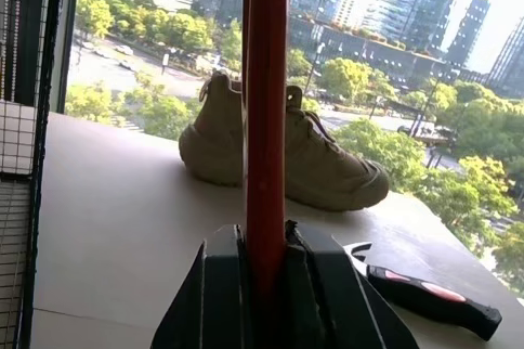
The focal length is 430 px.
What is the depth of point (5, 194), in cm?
36.9
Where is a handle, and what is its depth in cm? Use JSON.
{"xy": [433, 301], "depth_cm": 38.0}
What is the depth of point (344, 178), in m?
0.511
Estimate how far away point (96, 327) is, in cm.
26.1
